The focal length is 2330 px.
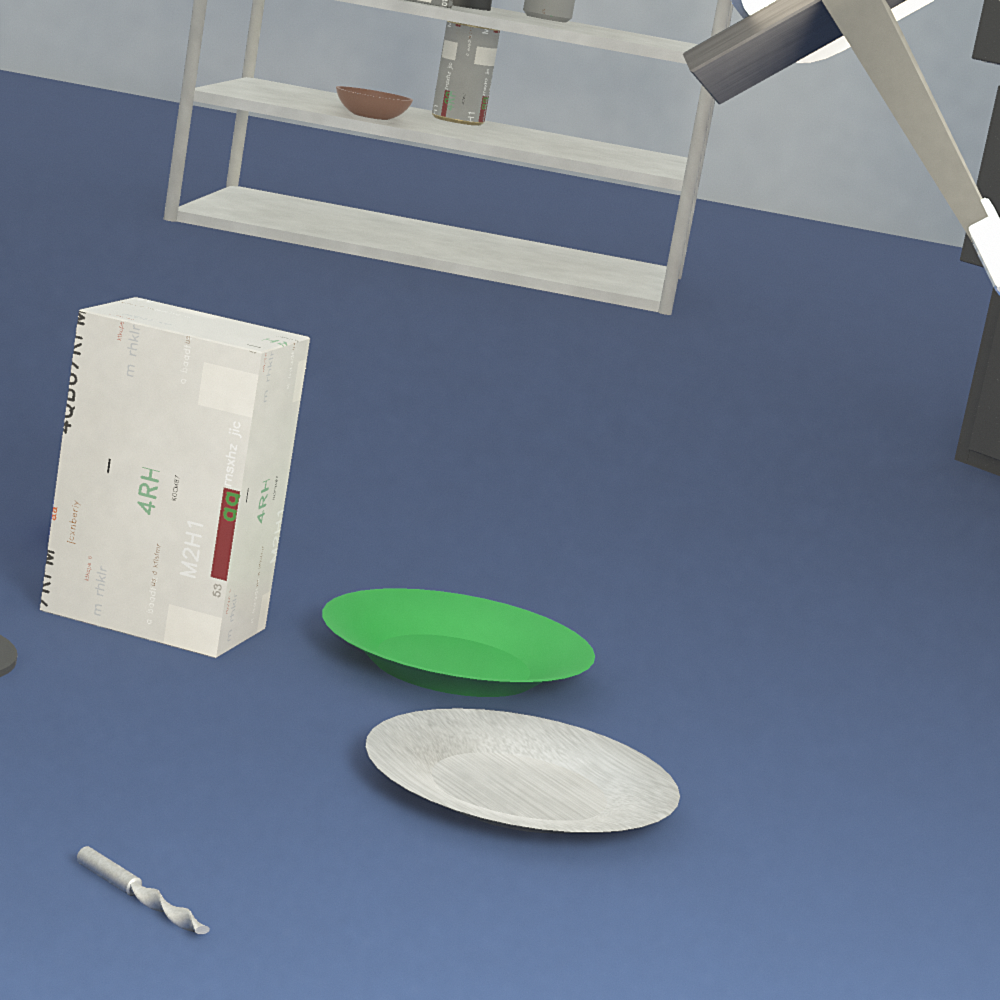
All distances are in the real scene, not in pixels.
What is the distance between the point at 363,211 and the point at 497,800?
196.7 centimetres

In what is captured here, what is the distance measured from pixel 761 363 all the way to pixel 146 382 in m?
1.318

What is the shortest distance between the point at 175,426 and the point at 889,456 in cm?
100.7

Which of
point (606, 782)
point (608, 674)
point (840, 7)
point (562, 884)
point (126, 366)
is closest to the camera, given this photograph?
point (840, 7)

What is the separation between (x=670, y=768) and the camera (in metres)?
1.179

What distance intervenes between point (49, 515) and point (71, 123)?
7.062 feet

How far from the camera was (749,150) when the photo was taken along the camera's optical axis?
13.015 ft

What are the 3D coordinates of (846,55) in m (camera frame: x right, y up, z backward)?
(0.583, 0.748, -3.914)

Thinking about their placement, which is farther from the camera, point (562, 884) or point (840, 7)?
point (562, 884)

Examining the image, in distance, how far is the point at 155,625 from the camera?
122.9cm

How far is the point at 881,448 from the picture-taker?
2.099m

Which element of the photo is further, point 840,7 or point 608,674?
point 608,674

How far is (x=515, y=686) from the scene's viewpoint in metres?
1.230

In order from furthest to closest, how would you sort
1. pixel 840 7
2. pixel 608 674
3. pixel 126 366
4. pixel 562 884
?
pixel 608 674, pixel 126 366, pixel 562 884, pixel 840 7

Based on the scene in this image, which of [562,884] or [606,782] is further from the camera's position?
[606,782]

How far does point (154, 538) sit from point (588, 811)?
11.29 inches

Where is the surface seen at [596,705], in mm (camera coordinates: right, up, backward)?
(52, -111, -1255)

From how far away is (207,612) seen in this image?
1218 mm

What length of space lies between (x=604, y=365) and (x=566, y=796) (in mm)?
1196

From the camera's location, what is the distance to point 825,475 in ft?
6.372

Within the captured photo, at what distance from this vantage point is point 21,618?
1.231 meters

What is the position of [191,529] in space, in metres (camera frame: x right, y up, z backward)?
(-0.161, -0.015, -1.212)

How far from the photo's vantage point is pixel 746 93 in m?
3.946
